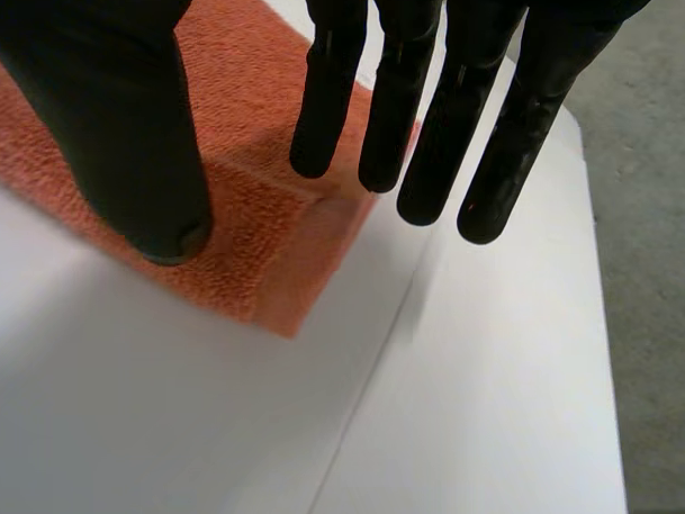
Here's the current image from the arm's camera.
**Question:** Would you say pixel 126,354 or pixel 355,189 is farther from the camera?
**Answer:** pixel 355,189

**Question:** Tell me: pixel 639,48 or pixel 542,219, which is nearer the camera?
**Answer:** pixel 542,219

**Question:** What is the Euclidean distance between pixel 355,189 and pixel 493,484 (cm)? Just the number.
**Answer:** 13.3

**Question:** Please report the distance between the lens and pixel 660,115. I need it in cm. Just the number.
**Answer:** 56.8

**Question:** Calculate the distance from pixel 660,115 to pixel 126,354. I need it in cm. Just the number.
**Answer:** 68.2

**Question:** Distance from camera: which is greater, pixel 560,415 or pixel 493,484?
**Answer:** pixel 560,415

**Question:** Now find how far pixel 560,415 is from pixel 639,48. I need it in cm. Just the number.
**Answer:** 54.0

